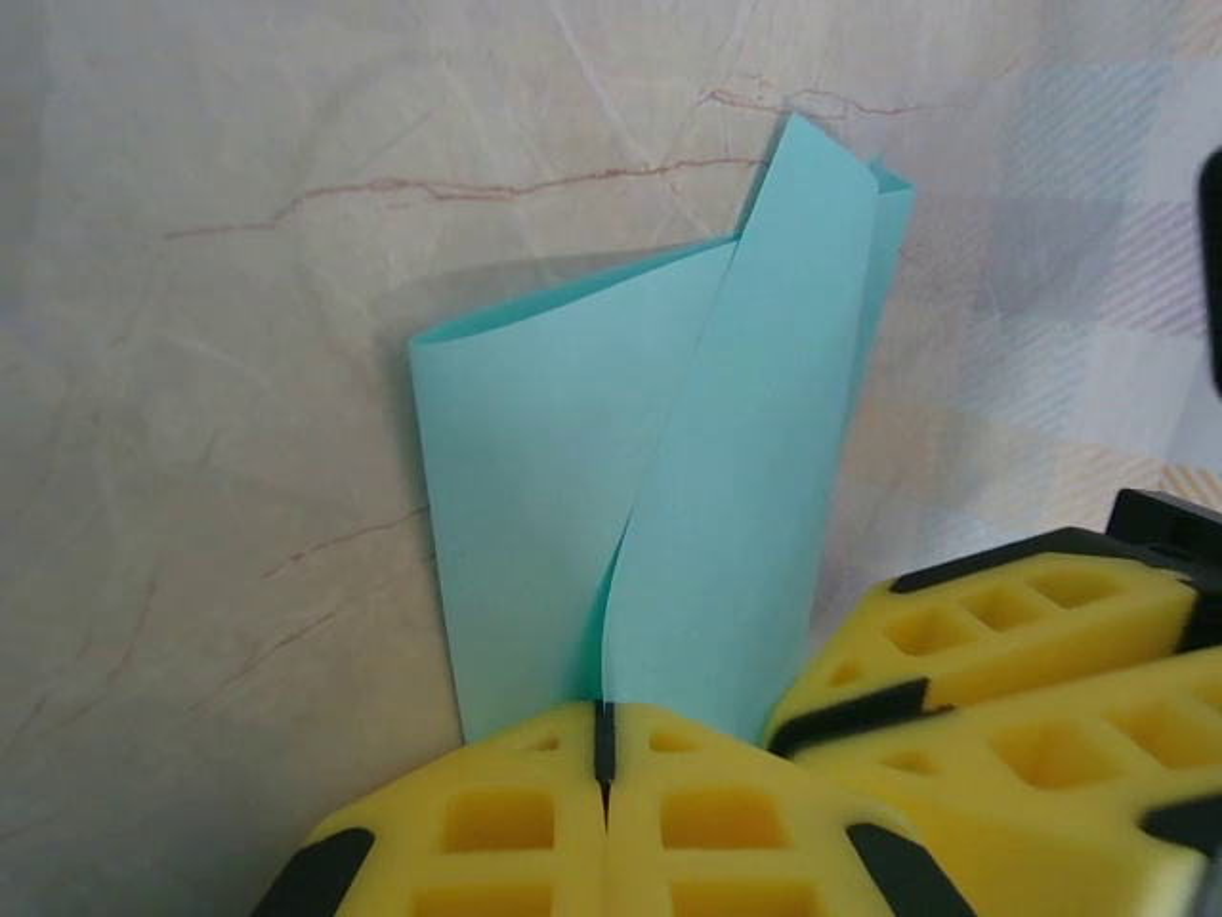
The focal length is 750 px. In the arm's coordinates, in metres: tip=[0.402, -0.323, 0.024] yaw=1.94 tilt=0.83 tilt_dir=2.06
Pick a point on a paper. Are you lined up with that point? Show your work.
Paper: at (634, 425)
Spot straight below the gripper: (585, 731)
Offset right in the picture ≈ 0.005 m
Offset up in the picture ≈ 0.040 m
Picture right, in the arm's axes = (cos(yaw), sin(yaw)) = (cos(1.94), sin(1.94)) = (-0.361, 0.933)
Picture up, in the arm's axes = (-sin(yaw), cos(yaw)) = (-0.933, -0.361)
Move = offset right × picture right + offset up × picture up = 0.005 × (-0.361, 0.933) + 0.040 × (-0.933, -0.361) = (-0.039, -0.010) m
Target = tip + move = (0.402, -0.323) + (-0.039, -0.010) = (0.363, -0.333) m
Length of the move = √((-0.039)² + (-0.010)²) = 0.040 m
Lined up (within 0.02 m)? 0.040 ≥ 0.02, so no
